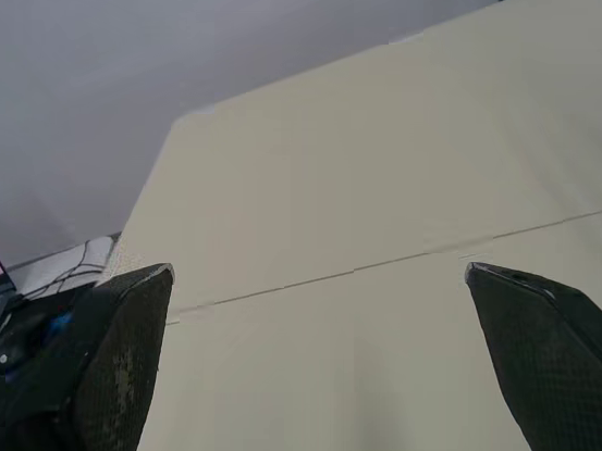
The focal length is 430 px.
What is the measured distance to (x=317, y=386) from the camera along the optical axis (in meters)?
0.228

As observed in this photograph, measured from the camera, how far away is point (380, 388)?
214 mm

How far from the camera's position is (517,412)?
0.265 feet

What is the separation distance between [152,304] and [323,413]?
0.159 meters

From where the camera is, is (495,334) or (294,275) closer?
(495,334)

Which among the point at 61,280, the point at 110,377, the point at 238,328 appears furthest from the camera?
the point at 61,280

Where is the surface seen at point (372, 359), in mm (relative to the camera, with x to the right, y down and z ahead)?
(39, 72, 228)

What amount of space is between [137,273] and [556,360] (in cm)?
7.9

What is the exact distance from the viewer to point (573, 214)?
0.253 m

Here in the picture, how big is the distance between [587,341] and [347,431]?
16.4 cm

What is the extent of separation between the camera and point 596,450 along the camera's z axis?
6.2cm

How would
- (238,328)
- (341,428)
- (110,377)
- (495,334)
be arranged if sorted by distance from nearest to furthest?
(110,377)
(495,334)
(341,428)
(238,328)

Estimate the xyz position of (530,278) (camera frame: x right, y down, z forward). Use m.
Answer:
(0.044, 0.010, 0.083)

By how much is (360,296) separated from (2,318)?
0.605 meters

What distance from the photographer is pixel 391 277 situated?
0.266 m

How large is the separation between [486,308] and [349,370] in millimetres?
148

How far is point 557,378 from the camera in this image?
0.229 feet

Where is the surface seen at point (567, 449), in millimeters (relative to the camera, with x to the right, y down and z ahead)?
(42, 36, 68)

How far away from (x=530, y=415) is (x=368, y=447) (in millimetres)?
136

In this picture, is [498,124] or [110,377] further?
[498,124]

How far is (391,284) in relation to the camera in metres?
0.262

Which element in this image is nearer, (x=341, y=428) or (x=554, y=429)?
(x=554, y=429)

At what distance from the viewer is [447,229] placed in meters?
0.278
